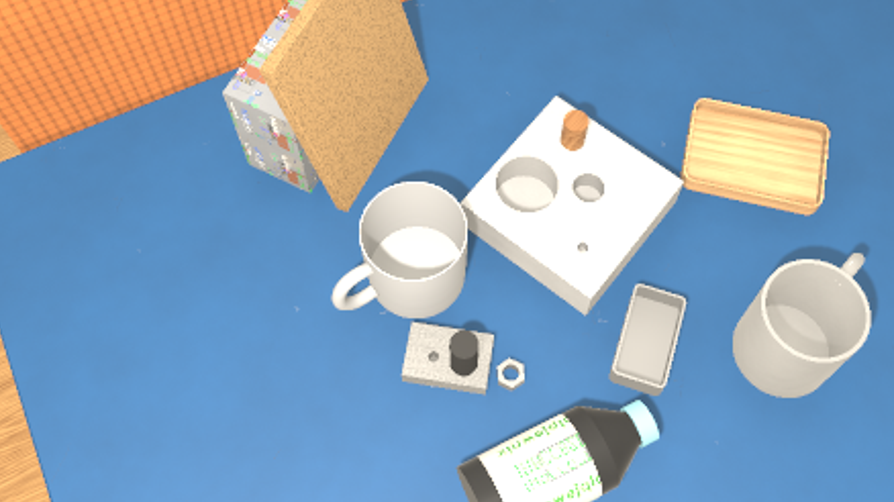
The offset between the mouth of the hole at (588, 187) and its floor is 21 millimeters.
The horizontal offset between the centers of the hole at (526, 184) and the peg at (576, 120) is 54 millimeters.
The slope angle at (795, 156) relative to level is 0 deg.
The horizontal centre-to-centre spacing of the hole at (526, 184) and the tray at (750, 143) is 194 millimeters.
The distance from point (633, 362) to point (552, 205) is 132 millimeters.
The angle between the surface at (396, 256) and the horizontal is 0 deg.
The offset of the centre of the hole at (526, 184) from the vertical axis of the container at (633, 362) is 146 millimeters.
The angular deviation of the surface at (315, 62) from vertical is 13 deg.
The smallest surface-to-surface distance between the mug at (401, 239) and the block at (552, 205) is 16 millimeters.
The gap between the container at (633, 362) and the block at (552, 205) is 18 millimeters.
